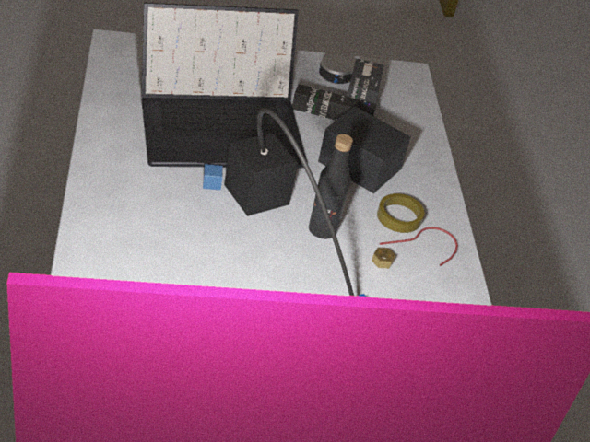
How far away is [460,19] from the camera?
4.09m

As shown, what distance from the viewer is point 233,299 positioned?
136.2 centimetres

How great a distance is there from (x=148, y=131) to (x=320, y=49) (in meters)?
1.74

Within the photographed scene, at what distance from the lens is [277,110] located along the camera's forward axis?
2.26 meters

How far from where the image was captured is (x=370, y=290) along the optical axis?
190.8 cm

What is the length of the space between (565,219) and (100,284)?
2.22 meters

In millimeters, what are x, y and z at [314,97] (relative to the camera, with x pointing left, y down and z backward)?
(-45, -281, -2265)

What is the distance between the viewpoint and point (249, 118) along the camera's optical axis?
7.296 feet

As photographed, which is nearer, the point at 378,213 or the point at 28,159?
the point at 378,213

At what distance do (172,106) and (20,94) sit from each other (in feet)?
4.11

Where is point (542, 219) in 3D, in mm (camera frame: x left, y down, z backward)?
(-799, -4, -3229)

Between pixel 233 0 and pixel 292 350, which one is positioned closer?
pixel 292 350

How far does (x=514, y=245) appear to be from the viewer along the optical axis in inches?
122.65

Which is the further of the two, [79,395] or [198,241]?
[198,241]

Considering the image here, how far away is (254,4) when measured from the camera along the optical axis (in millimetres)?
3926

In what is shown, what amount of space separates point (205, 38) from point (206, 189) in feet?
1.22

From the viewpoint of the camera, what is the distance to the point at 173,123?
2.17 metres
